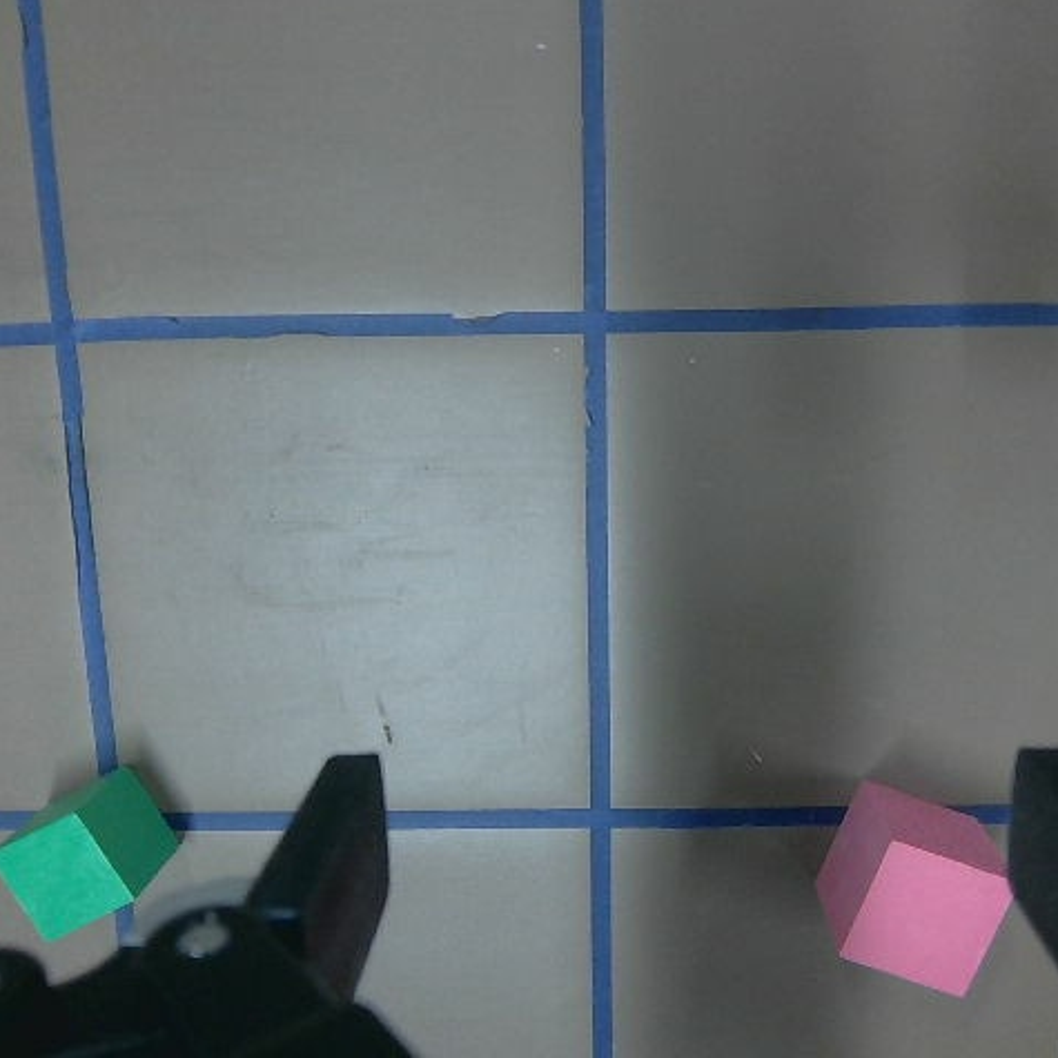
If you're looking at the pink cube near (x=912, y=889) in the image and want to look at the green cube near (x=96, y=845) next, which way do you shift your gaze, left or right?
left
Looking at this photo, which side of the green cube near (x=96, y=845) holds the pink cube near (x=912, y=889), right or left?
right
